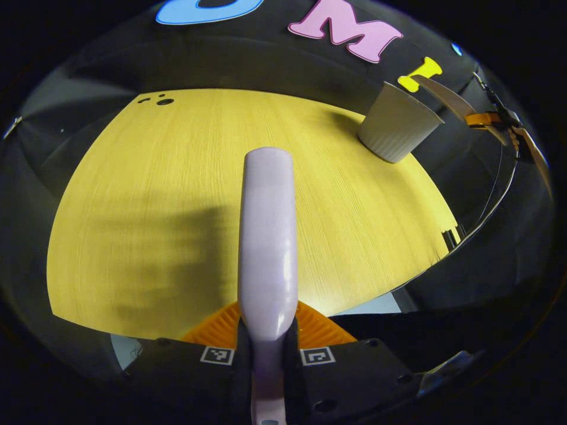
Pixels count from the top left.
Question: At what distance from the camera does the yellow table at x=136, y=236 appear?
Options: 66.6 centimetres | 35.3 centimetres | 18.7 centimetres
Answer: 18.7 centimetres

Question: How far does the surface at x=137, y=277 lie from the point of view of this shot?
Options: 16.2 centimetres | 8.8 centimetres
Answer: 16.2 centimetres

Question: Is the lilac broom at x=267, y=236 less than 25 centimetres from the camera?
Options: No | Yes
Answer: Yes

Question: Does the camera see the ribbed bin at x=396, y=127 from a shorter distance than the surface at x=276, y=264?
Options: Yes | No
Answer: No

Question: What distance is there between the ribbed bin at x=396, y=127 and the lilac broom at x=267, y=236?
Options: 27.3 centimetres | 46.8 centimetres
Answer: 46.8 centimetres

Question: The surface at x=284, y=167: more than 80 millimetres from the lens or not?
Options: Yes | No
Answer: Yes

